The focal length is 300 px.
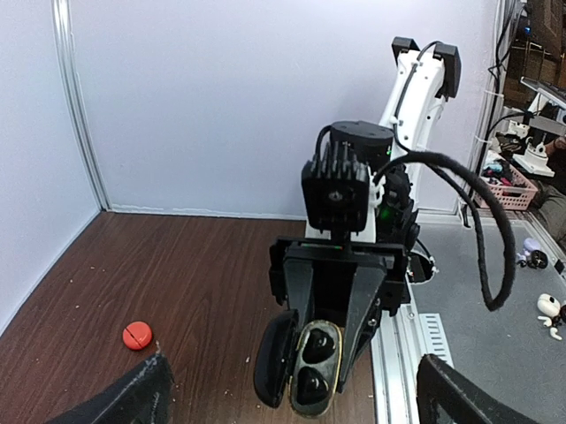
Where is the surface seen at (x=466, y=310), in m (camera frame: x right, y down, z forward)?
(0.316, 0.161, 0.456)

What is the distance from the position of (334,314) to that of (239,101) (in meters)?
0.538

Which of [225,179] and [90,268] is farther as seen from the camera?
[225,179]

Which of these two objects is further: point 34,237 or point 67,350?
point 34,237

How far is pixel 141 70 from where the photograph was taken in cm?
57.8

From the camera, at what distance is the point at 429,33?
483 millimetres

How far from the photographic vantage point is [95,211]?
0.762 metres

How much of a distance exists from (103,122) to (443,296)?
889 mm

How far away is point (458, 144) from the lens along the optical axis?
0.609 meters

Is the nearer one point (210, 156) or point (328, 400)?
point (328, 400)

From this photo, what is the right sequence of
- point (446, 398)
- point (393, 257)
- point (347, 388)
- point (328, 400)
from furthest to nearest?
point (347, 388), point (393, 257), point (328, 400), point (446, 398)

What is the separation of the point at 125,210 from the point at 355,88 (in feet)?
2.283

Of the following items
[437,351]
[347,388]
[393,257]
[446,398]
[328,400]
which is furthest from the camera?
[437,351]

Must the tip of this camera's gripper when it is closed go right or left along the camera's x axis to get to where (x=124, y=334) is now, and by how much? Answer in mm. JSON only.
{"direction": "left", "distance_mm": 269}

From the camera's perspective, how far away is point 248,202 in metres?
0.756

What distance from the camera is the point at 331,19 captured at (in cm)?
49.7

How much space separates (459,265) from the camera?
551 millimetres

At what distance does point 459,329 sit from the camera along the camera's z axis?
0.426 metres

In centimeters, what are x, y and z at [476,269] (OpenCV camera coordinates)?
(38.9, 10.2, 53.7)

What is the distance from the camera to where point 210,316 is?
18.42 inches

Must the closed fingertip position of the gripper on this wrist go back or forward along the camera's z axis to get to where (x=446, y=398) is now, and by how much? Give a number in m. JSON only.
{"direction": "back", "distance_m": 0.024}

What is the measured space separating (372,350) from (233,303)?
0.801 ft

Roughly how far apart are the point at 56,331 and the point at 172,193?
46.5 cm

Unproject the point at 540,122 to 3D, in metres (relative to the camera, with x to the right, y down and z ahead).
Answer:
(0.588, -0.232, 0.503)

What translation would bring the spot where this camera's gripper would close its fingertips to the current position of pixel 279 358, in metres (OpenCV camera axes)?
(-0.007, 0.013, 0.041)

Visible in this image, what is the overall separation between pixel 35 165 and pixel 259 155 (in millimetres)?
554

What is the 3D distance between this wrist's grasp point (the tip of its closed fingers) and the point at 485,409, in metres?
0.063
